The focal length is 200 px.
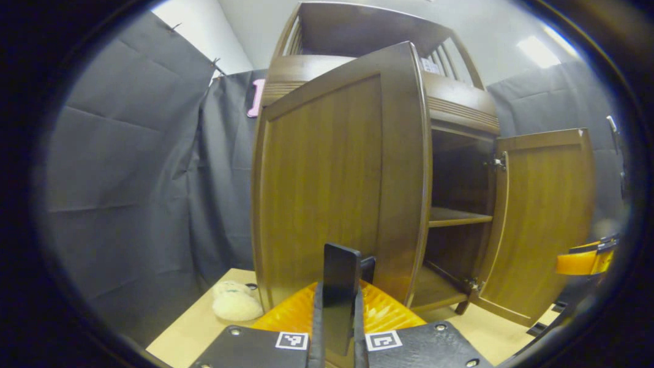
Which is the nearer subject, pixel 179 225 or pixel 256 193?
pixel 256 193

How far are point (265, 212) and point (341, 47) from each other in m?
0.972

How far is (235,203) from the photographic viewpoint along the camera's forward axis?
1.112 m

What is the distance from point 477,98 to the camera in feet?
1.276

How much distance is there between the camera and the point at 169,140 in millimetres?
872

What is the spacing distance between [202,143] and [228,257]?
2.889 feet

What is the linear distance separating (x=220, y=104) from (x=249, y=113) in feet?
0.939

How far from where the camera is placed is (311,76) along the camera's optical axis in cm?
37.3

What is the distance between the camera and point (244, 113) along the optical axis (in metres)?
1.190

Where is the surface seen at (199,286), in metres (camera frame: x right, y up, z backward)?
(-0.827, -0.741, -0.899)

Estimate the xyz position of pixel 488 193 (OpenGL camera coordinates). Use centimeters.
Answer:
(47.1, -2.7, -42.6)

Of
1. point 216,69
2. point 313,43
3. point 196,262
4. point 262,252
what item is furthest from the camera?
point 216,69

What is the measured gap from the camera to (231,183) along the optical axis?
1126 millimetres

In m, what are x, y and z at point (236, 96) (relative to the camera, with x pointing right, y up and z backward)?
(-0.669, 0.732, -1.195)

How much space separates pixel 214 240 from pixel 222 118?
37.13 inches

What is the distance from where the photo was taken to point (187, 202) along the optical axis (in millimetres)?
995

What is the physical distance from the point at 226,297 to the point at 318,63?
0.806 meters

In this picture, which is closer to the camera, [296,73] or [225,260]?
[296,73]

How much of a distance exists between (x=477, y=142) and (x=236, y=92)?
4.888 ft

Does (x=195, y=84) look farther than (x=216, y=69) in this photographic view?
No

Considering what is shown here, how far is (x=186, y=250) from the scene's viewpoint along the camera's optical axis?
90.3cm

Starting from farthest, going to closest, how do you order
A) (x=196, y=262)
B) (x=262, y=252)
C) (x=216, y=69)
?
(x=216, y=69), (x=196, y=262), (x=262, y=252)

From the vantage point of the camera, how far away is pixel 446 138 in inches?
18.25
